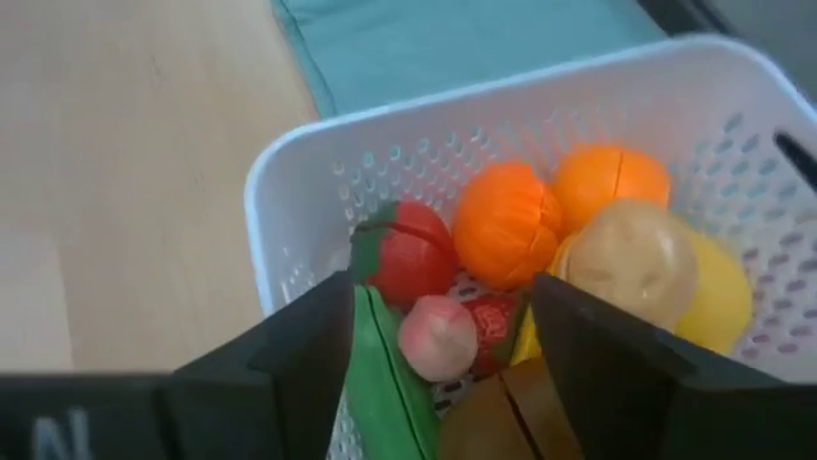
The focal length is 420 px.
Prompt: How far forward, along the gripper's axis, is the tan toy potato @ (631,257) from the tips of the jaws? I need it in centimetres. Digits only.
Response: 2.9

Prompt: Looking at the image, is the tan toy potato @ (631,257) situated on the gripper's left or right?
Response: right

